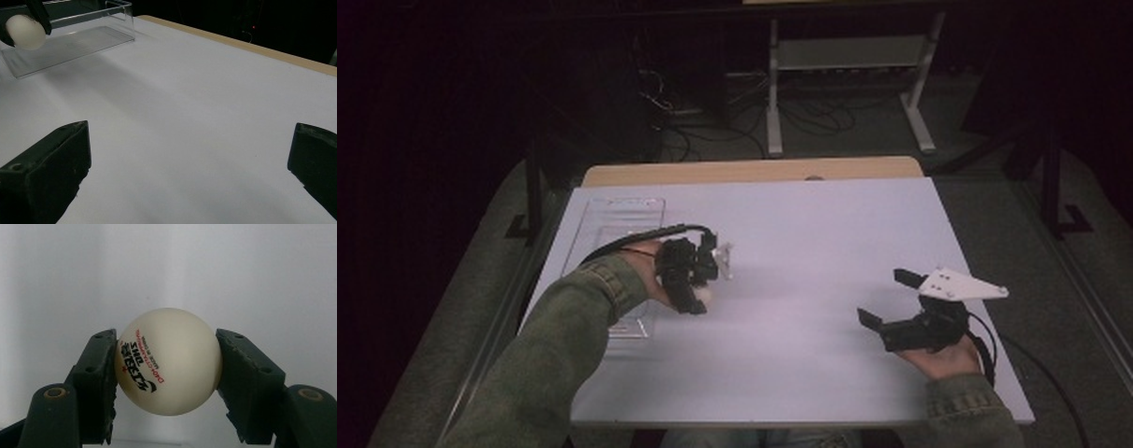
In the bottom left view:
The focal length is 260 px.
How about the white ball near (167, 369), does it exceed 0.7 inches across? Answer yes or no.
yes
